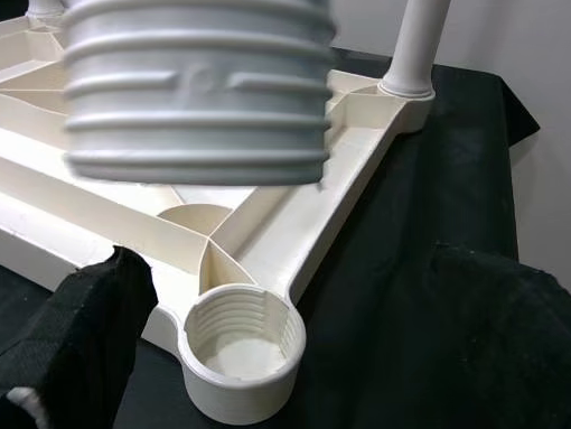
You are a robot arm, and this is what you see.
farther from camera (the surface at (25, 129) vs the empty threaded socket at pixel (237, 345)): The surface at (25, 129).
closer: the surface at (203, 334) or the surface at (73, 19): The surface at (73, 19).
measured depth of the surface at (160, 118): 3 in.
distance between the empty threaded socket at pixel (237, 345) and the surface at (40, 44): 17 in.
